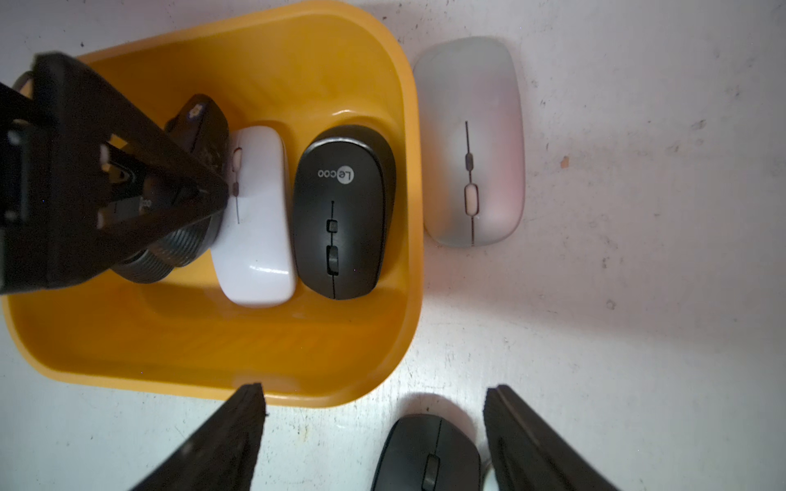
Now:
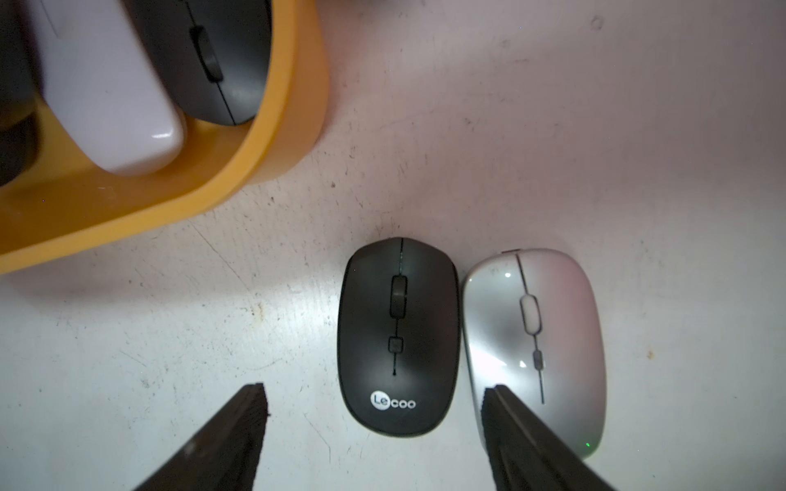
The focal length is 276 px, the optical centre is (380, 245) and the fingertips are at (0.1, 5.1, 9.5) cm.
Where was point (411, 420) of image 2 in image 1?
out of view
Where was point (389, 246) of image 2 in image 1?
[429, 425]
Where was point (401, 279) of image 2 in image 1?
[435, 460]
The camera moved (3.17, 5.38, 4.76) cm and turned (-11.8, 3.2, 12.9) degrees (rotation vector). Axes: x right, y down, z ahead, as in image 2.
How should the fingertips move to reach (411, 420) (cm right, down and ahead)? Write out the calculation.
In image 1: out of view, so can't triangulate
Depth by eye ≈ 12.8 cm
Right of the camera ≈ 1.4 cm
Down from the camera ≈ 7.6 cm
From the fingertips = (right, down, depth) − fingertips = (1.4, 7.6, 12.8) − (0.1, 5.1, 9.5) = (1.3, 2.5, 3.3) cm
Would the fingertips close on that exact spot? no
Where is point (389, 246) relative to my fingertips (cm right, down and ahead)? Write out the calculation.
In image 1: (429, 425)
Lens distortion: small, but non-square pixels can throw off triangulation
Depth by eye ≈ 12.8 cm
Right of the camera = (x − centre x) × depth ÷ focal length = (389 − 380) × 12.8 ÷ 276 = 0.4 cm
Down from the camera = (y − centre y) × depth ÷ focal length = (246 − 245) × 12.8 ÷ 276 = 0.0 cm
From the fingertips = (right, down, depth) − fingertips = (0.4, 0.0, 12.8) − (0.1, 5.1, 9.5) = (0.3, -5.1, 3.3) cm
Would the fingertips close on that exact spot? no
